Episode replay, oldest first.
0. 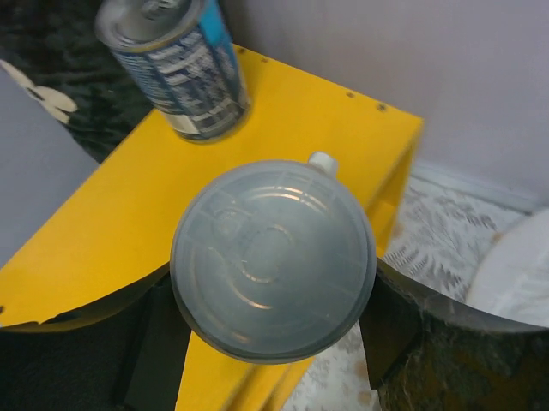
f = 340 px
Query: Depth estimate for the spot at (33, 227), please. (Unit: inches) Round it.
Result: 29 in
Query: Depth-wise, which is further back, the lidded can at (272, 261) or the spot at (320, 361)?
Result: the spot at (320, 361)
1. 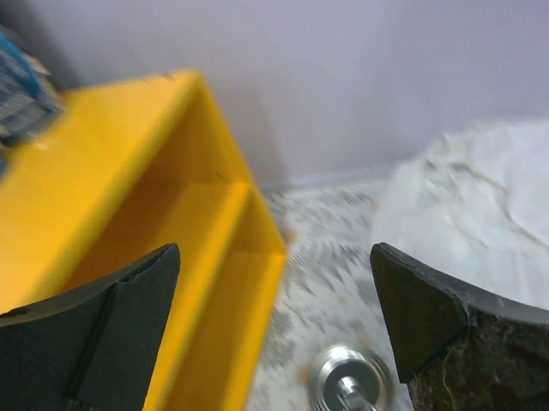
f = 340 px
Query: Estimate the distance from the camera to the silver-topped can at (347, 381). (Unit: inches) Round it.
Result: 13 in
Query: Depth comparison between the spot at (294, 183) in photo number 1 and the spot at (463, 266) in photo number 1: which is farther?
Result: the spot at (294, 183) in photo number 1
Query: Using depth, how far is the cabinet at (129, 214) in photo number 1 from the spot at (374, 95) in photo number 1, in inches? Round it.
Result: 16 in
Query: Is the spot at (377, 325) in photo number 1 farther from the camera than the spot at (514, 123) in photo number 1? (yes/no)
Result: no
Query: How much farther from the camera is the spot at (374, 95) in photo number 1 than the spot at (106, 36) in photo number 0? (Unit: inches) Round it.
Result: 12 in
